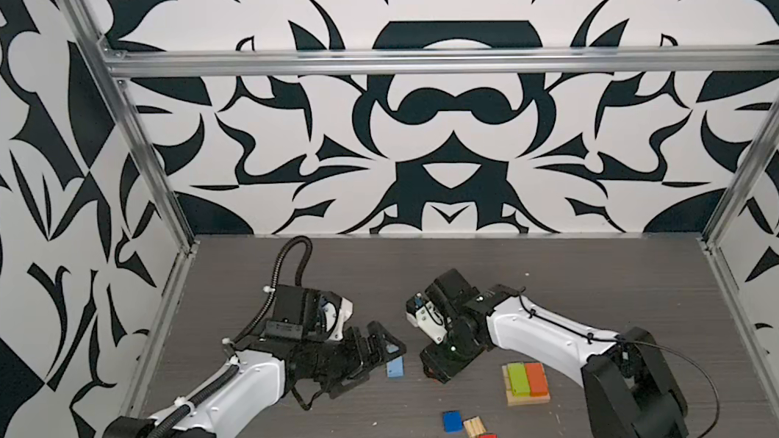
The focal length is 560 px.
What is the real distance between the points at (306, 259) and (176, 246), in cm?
60.1
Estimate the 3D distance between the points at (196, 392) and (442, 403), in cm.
51.2
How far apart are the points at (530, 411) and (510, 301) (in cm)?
29.6
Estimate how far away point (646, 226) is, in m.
1.266
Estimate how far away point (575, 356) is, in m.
0.627
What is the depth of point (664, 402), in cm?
61.3
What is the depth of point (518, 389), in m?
0.968
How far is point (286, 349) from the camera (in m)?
0.664
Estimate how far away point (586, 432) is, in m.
0.941
